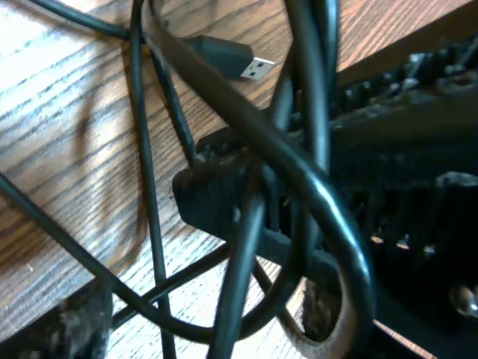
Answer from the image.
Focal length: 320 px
> From the wrist cam's point of view, where is the silver USB plug relative to the gripper's aim, horizontally and vertically, in centimeters? Tell me briefly.
Shift 1 centimetre to the right and 6 centimetres up.
> Robot, how far forward along the approach axis is the silver USB plug from your fingertips, in centimeters? Tell me briefly.
The silver USB plug is 7 centimetres ahead.
